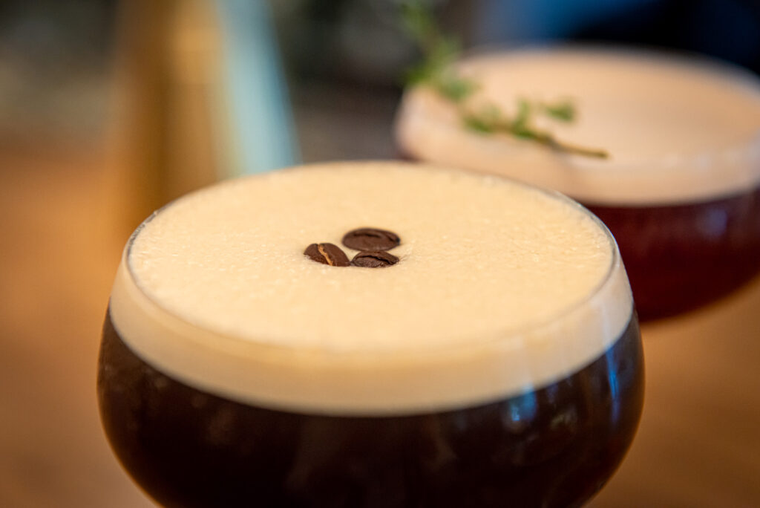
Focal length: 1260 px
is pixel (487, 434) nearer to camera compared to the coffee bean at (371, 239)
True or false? True.
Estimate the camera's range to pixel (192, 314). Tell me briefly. Along the camera's viewing axis, pixel (192, 314) is 20.9 centimeters out.
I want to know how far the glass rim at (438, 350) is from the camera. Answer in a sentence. Along the camera's viewing axis, the glass rim at (438, 350) is 19.9 centimeters out.
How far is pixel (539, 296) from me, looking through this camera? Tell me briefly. The distance between the lens and pixel (539, 296) is 21.5 centimeters.
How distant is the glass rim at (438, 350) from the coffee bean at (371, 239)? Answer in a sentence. The real-world distance between the coffee bean at (371, 239) and the glass rim at (438, 350) is approximately 4.6 centimeters.
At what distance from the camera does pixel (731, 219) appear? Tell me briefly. The z-distance from the camera to pixel (731, 219) is 28.9 centimeters.
